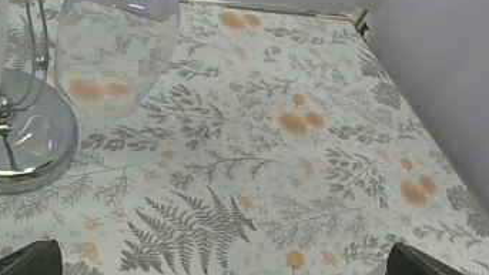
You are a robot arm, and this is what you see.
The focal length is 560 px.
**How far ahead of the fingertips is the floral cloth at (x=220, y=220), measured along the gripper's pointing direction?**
26.2 cm in the pointing direction.

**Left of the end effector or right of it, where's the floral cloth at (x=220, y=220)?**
Left, I think.

